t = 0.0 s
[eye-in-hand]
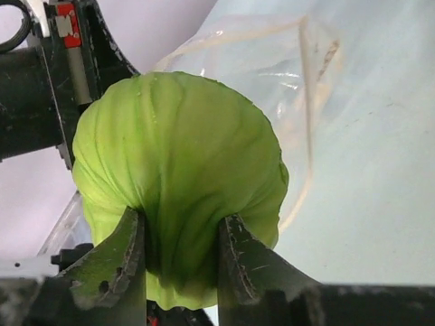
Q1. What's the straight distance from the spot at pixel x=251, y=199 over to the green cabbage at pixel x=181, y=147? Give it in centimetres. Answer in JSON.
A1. {"value_cm": 2.8}

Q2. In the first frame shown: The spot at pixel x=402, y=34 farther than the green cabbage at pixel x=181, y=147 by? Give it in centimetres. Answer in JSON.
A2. {"value_cm": 30.5}

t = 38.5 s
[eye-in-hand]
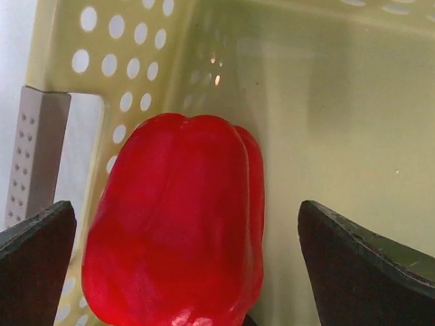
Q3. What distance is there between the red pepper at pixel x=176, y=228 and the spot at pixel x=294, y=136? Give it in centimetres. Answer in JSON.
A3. {"value_cm": 7.5}

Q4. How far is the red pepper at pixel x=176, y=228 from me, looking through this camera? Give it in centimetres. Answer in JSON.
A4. {"value_cm": 13.6}

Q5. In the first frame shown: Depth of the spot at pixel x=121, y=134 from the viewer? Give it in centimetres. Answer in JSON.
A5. {"value_cm": 11.3}

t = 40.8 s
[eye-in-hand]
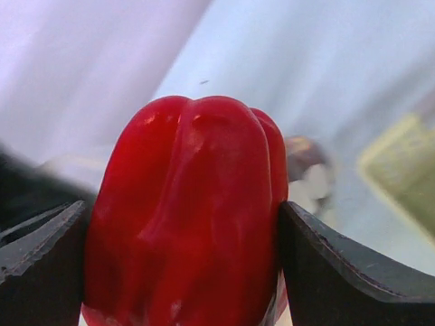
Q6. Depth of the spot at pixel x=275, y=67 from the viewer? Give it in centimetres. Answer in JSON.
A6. {"value_cm": 52.4}

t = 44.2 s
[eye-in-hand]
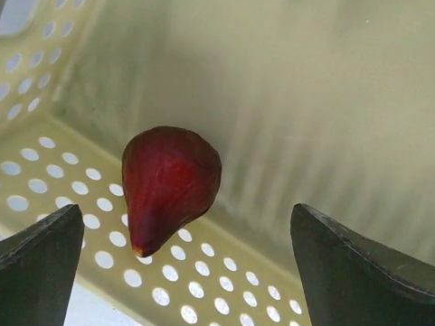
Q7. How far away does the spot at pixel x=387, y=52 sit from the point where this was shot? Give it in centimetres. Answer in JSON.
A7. {"value_cm": 18.2}

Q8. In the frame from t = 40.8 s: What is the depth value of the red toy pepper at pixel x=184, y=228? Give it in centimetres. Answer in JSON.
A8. {"value_cm": 11.3}

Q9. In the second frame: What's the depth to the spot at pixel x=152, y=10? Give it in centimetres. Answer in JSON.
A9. {"value_cm": 16.3}

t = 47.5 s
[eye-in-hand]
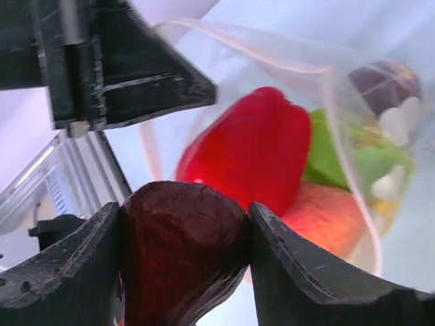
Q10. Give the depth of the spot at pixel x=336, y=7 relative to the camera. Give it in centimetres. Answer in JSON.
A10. {"value_cm": 48.9}

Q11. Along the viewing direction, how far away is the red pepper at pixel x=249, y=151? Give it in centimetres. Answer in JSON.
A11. {"value_cm": 23.5}

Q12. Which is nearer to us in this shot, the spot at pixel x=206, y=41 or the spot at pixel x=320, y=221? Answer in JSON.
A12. {"value": "spot at pixel x=320, y=221"}

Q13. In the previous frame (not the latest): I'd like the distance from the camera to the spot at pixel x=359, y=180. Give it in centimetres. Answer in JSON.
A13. {"value_cm": 20.7}

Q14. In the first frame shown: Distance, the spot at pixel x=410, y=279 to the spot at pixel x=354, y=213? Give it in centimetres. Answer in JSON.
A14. {"value_cm": 7.5}

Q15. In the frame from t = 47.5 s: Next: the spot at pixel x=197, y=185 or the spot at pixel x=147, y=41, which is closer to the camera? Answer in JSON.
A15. {"value": "spot at pixel x=197, y=185"}

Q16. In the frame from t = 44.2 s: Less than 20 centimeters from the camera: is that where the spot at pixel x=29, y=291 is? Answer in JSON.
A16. {"value": true}

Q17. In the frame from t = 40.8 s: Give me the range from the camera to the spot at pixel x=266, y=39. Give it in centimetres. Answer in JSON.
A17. {"value_cm": 55.2}

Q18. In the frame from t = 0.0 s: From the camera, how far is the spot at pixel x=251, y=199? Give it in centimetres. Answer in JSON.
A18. {"value_cm": 11.9}

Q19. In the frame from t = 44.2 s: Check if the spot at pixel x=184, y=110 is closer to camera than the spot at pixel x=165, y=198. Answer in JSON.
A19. {"value": false}

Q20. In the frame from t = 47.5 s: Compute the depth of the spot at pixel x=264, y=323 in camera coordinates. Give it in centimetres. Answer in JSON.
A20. {"value_cm": 11.0}

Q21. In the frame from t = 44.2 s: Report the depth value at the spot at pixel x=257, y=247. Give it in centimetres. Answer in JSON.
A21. {"value_cm": 23.1}

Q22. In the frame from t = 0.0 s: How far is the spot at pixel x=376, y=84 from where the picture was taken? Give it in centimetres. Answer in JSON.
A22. {"value_cm": 41.5}

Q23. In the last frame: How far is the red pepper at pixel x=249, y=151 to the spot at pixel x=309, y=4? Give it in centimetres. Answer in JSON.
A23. {"value_cm": 35.1}

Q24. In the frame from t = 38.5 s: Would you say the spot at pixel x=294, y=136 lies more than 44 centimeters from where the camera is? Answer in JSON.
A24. {"value": false}

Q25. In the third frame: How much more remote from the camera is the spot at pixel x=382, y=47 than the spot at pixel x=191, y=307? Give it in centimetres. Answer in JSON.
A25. {"value_cm": 34.3}

